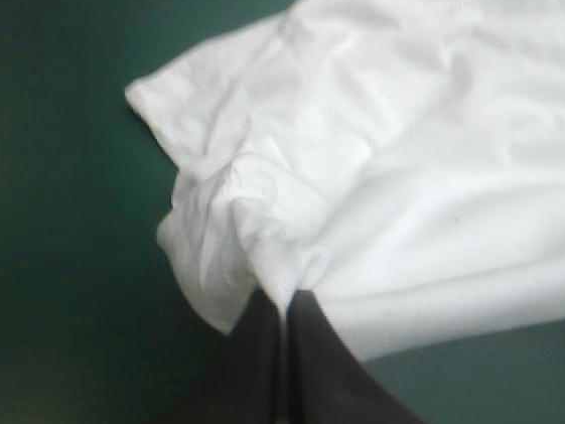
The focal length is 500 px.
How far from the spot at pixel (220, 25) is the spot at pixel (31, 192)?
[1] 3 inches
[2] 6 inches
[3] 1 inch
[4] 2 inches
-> [2]
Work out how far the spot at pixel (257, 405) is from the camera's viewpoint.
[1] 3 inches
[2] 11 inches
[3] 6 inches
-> [1]
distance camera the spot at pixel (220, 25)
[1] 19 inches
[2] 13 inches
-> [2]
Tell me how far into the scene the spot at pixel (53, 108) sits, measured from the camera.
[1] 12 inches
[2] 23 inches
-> [1]
